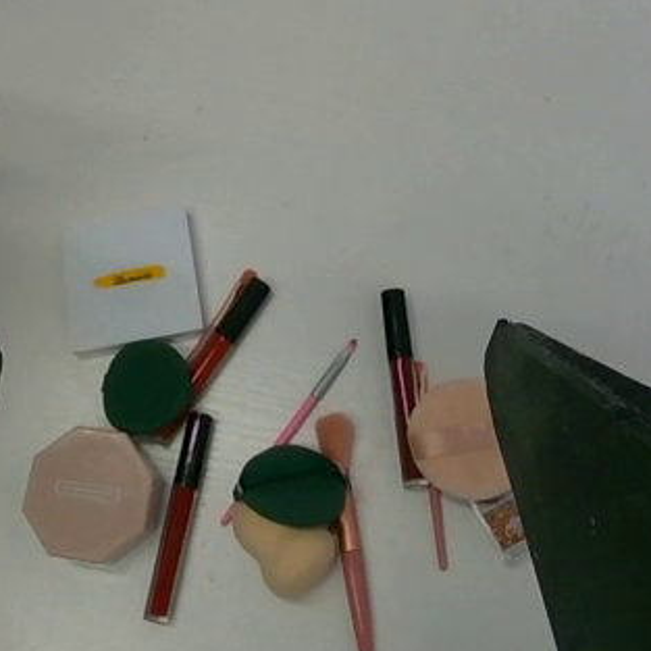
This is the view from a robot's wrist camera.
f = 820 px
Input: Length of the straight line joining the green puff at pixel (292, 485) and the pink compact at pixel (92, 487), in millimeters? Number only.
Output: 99
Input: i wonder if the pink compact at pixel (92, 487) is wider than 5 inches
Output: no
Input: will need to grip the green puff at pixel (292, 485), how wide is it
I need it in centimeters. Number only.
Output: 5.0
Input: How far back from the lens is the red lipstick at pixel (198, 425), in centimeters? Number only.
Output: 43.0
